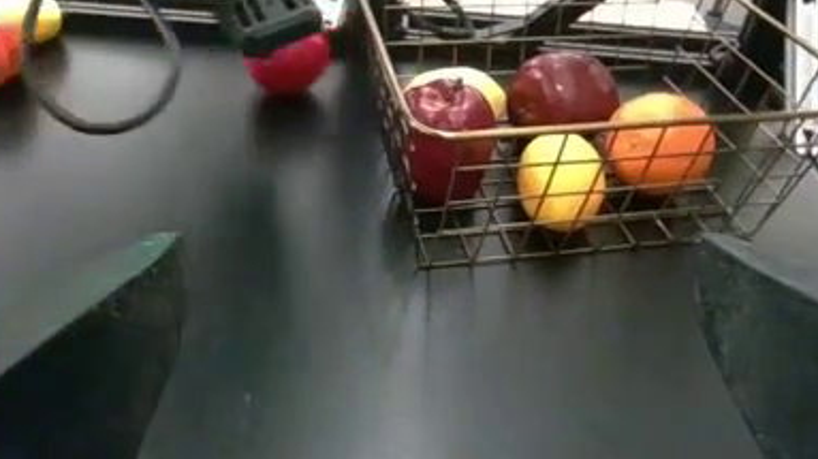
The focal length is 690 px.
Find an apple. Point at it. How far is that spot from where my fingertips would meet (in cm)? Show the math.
Where the fingertips would meet: pixel (449, 270), depth ≈ 11.0 cm
Apple: pixel (562, 90), depth ≈ 49.0 cm
Ahead = object depth − fingertip depth = 49.0 − 11.0 = 38.0 cm
Right of the fingertips ≈ 11.6 cm
Down from the fingertips ≈ -6.1 cm
Total distance = √(ahead² + right² + down²) = √(38.0² + 11.6² + (-6.1)²) = 40.2 cm
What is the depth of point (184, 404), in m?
0.35
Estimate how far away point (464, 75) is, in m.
0.51
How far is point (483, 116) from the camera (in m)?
0.45
